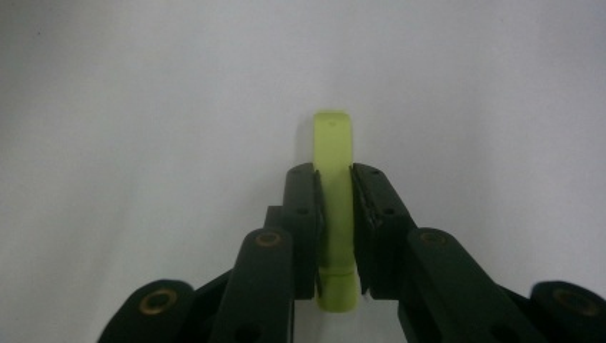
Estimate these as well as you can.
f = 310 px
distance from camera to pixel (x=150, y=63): 12.2 cm
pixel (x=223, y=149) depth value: 11.5 cm
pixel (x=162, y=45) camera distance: 12.4 cm
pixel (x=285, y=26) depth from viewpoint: 13.0 cm
